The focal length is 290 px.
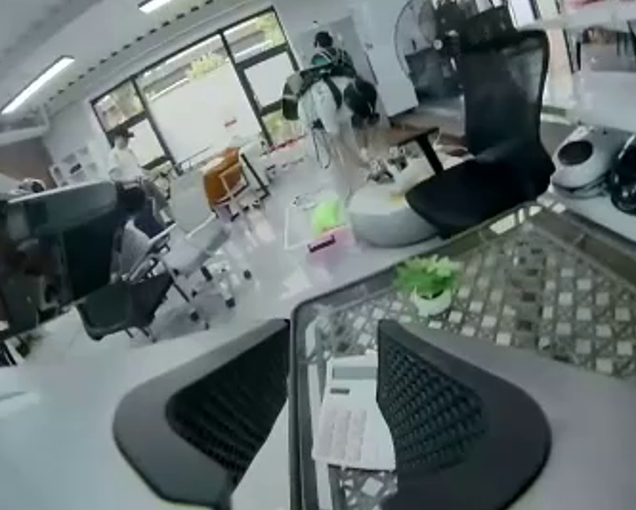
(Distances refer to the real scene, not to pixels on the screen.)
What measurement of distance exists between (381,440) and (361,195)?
1.822 metres

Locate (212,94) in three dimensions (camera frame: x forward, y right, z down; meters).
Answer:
(3.580, -1.575, -2.255)

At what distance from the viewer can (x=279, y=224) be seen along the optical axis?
8.954 ft

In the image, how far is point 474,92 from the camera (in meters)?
1.053

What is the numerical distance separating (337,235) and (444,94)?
10.383 feet

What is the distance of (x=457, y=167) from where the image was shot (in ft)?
4.163

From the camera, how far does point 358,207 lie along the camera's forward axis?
1.877m

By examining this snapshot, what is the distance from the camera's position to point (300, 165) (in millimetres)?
3919

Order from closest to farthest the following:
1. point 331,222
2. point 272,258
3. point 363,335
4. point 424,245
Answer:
point 363,335, point 424,245, point 331,222, point 272,258

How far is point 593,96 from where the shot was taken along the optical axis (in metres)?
0.804

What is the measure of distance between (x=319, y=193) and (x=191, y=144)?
91.66 inches

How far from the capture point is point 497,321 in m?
0.426

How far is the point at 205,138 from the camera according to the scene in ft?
12.610

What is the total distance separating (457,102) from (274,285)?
334.3 cm

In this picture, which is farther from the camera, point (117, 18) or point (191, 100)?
point (191, 100)

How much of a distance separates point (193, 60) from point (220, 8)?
848 millimetres

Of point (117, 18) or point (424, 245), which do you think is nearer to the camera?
point (424, 245)

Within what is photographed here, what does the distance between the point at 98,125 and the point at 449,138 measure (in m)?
4.974

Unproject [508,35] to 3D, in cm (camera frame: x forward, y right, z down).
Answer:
(75.0, 74.9, -80.0)

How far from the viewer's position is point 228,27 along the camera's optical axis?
10.343 feet

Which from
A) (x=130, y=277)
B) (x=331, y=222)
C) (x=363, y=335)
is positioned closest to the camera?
(x=363, y=335)

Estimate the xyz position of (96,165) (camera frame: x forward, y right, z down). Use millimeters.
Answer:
(3792, -3568, -1230)

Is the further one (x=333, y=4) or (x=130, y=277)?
(x=333, y=4)
